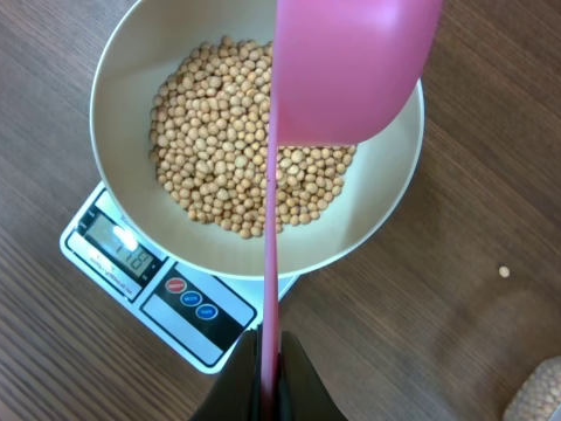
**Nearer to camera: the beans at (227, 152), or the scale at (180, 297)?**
Of the beans at (227, 152) and the scale at (180, 297), the camera is closer to the beans.

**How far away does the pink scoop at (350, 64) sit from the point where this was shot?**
In camera coordinates, the pink scoop at (350, 64) has a depth of 11.3 centimetres.

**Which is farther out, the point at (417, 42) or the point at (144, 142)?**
Of the point at (417, 42) and the point at (144, 142), the one with the larger depth is the point at (144, 142).

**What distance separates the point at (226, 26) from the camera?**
In this image, the depth of the point at (226, 26) is roughly 23.5 centimetres.

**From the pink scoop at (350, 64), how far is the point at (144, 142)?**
The distance from the pink scoop at (350, 64) to the point at (144, 142) is 15.5 centimetres.

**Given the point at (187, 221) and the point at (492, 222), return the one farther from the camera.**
Of the two, the point at (187, 221) and the point at (492, 222), the farther is the point at (492, 222).

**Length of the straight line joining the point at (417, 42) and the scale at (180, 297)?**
Going straight from the point at (417, 42) to the scale at (180, 297) covers 22.0 centimetres.

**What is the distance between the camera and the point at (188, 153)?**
The range from the camera to the point at (188, 153) is 22.8 centimetres.

